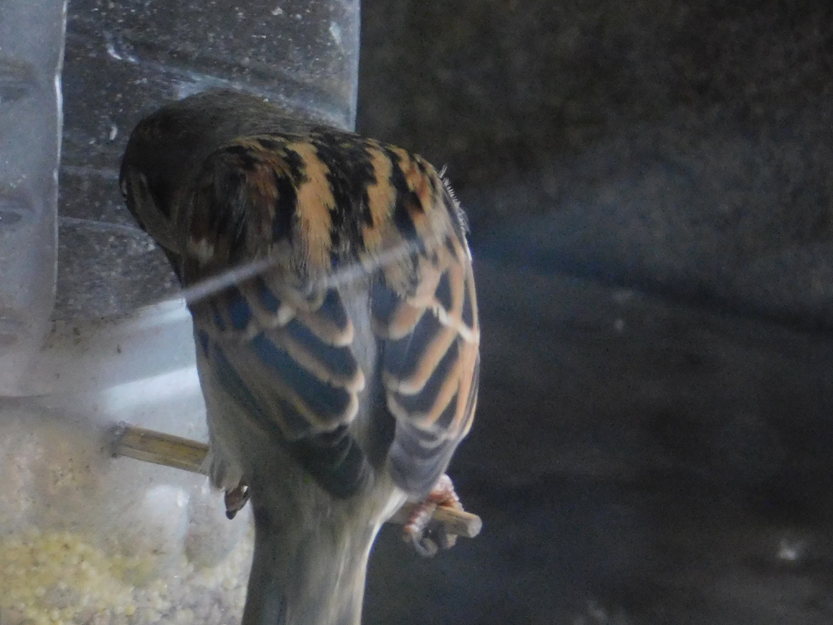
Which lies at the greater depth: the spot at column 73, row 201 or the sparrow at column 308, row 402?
the spot at column 73, row 201
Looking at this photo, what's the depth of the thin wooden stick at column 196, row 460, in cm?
43.7 cm
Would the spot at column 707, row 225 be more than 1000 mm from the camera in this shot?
no
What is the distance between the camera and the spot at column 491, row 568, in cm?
61.9 cm
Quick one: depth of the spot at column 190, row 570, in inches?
18.7 in
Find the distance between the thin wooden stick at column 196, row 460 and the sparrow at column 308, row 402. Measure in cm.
2.2 cm
